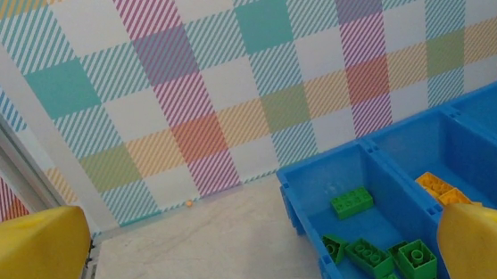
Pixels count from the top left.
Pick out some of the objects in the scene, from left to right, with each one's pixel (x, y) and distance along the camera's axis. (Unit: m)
- green toy brick: [335, 245]; 0.509 m
- green toy brick: [354, 201]; 0.569 m
- orange toy brick: [428, 180]; 0.567 m

